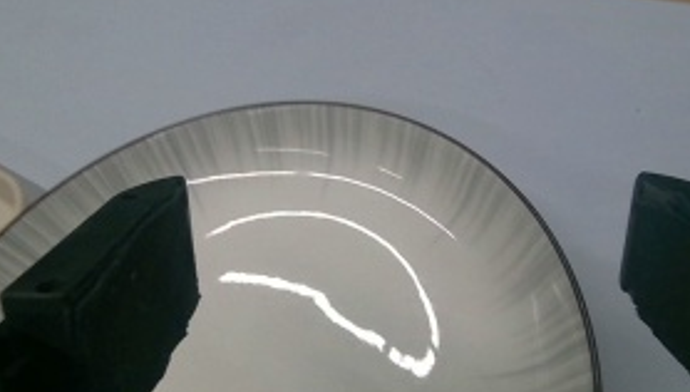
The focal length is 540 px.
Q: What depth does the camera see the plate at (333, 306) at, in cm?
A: 17.6 cm.
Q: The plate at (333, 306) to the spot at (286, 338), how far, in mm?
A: 18 mm.
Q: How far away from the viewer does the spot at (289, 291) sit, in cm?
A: 18.2 cm.
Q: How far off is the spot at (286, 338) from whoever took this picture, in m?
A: 0.172 m.
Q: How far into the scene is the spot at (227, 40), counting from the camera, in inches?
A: 11.3 in.
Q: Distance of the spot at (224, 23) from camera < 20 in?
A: Yes.
